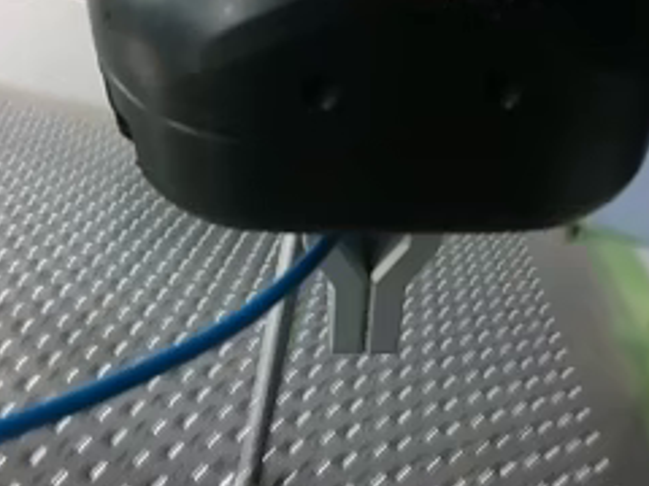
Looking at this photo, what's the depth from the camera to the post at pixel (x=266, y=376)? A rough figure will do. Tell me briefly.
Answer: Somewhere near 248 millimetres.
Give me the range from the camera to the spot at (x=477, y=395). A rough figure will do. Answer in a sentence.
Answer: That's 362 millimetres.
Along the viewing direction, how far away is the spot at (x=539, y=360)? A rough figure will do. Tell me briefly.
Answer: 411 millimetres.
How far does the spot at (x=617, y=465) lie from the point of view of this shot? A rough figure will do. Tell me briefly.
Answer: Around 330 millimetres.
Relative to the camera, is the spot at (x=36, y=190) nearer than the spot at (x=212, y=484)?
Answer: No.
